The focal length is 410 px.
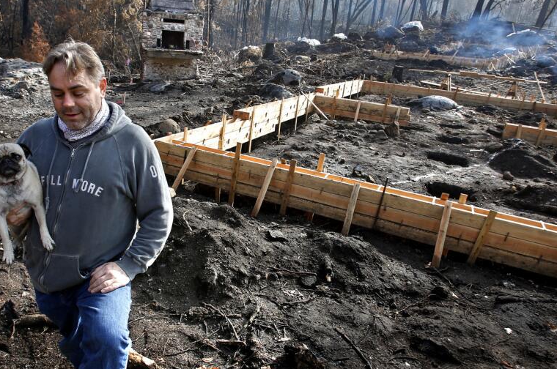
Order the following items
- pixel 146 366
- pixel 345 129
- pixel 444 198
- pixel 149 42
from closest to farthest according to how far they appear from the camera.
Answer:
1. pixel 146 366
2. pixel 444 198
3. pixel 345 129
4. pixel 149 42

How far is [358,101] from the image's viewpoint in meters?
11.4

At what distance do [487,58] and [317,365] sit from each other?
87.3ft

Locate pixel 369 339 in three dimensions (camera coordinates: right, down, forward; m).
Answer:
(0.70, 1.23, 3.37)

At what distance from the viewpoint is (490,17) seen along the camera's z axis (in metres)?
38.0

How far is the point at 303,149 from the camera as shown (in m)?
8.36

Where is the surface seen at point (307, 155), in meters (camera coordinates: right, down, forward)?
(0.52, -0.56, 7.98)

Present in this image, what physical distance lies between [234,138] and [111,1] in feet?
61.6

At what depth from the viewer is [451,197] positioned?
7164 mm

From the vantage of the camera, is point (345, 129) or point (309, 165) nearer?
point (309, 165)

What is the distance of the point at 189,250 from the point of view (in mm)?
3916

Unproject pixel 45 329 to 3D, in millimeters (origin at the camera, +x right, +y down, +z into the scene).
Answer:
(-1705, 1066, 2789)

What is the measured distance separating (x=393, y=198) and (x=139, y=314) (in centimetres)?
314

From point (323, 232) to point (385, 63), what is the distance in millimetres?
20916

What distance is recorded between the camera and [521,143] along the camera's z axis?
9.07 metres

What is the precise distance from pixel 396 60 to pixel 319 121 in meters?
15.6

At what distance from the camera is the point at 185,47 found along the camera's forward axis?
16.5 m

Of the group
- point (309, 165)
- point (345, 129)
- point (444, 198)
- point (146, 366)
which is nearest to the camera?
point (146, 366)

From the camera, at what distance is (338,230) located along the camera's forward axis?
519 cm

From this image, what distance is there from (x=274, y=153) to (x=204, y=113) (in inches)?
141

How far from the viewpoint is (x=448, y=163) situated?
894cm

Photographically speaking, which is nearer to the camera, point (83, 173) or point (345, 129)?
point (83, 173)
